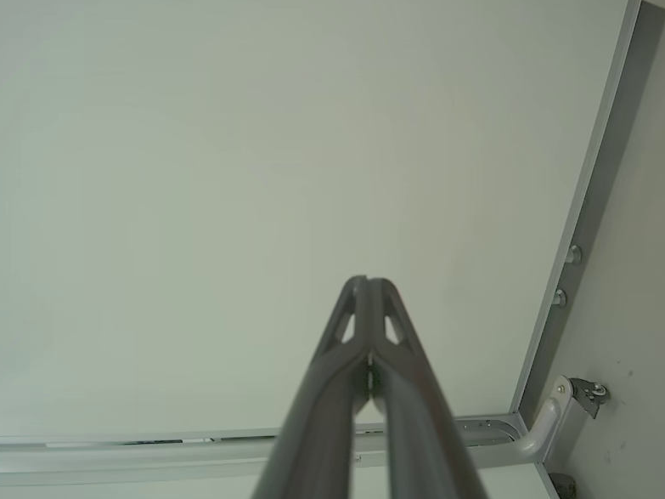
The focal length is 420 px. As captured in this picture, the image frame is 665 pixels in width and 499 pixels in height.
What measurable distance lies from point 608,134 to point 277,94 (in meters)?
0.568

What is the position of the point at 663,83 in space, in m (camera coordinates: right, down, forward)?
(0.483, -0.242, 0.573)

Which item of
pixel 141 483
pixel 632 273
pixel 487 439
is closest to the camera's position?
pixel 632 273

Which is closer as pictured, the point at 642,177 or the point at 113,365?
the point at 642,177

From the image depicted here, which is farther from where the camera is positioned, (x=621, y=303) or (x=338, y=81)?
(x=621, y=303)

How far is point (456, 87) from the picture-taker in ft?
1.938

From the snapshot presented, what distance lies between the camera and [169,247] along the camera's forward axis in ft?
2.247

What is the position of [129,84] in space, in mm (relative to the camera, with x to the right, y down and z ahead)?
(-271, -221, 573)

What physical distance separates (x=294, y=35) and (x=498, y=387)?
0.781 m

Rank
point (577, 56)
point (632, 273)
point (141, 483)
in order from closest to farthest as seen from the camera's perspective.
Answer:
point (577, 56) → point (632, 273) → point (141, 483)

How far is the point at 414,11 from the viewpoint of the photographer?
0.546 metres

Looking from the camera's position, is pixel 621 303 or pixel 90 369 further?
pixel 90 369

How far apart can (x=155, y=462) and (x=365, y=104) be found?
75.6 centimetres

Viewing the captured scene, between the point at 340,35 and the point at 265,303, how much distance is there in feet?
1.458

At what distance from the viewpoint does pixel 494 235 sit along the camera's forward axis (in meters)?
0.706

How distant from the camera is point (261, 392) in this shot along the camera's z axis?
845 mm

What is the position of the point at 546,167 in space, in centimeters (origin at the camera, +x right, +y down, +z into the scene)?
(34.2, -13.1, 64.8)

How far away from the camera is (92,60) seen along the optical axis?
1.824 feet

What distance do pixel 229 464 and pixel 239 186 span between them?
0.535 m

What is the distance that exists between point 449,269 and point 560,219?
0.205m

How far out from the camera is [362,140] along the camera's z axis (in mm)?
623

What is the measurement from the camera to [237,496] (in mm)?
748

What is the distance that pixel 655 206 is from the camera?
59.5 centimetres
